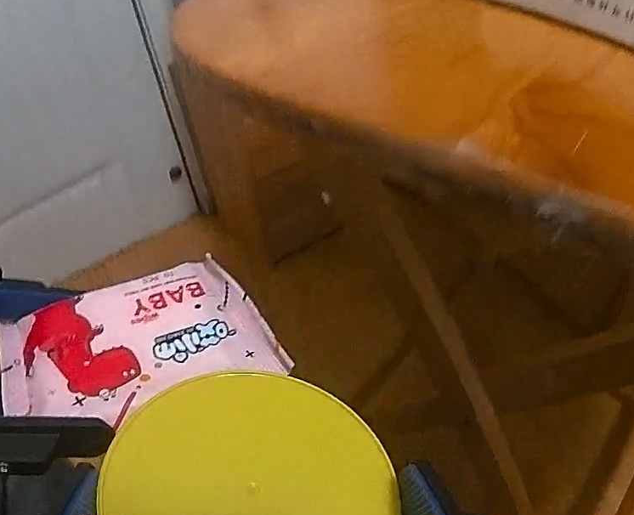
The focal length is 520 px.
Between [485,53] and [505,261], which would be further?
[505,261]

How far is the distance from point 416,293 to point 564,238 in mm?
272

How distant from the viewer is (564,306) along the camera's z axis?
1.023 m

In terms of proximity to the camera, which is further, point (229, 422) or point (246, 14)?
point (246, 14)

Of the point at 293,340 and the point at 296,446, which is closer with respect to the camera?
the point at 296,446

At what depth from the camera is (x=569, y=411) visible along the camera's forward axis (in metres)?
0.862

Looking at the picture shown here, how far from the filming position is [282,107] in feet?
0.609

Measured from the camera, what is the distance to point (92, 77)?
3.475ft

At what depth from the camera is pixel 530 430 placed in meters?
0.843

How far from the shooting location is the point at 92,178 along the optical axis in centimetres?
121.4

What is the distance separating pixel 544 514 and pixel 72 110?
4.106ft

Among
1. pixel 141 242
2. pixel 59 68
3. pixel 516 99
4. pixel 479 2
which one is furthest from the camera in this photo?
pixel 141 242

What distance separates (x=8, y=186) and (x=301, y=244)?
737 mm

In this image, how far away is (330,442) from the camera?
116 mm

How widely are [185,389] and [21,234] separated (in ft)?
4.057

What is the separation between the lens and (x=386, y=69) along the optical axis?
0.195m

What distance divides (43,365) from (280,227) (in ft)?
3.584

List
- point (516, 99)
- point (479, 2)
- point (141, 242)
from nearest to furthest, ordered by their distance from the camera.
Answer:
point (516, 99) → point (479, 2) → point (141, 242)

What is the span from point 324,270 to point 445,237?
1.021ft

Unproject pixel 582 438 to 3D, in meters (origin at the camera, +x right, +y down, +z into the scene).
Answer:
(0.492, 0.302, 0.818)

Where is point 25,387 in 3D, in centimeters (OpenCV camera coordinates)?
(-10.3, 4.4, 16.1)

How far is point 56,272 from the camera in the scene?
1.254 m

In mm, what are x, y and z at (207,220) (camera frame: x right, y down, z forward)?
(-302, -107, 1441)
